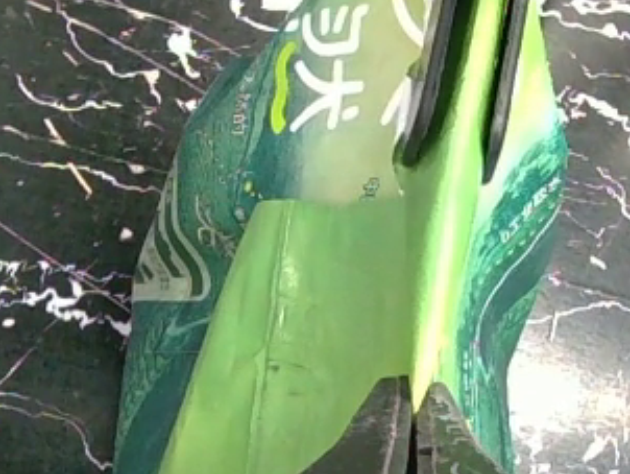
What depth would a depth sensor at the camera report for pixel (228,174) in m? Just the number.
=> 0.221
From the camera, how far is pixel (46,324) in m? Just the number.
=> 0.321
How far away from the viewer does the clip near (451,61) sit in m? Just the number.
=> 0.152
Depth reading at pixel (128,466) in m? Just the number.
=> 0.229
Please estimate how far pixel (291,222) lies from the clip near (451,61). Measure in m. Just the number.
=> 0.054
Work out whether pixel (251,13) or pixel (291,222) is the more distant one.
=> pixel (251,13)
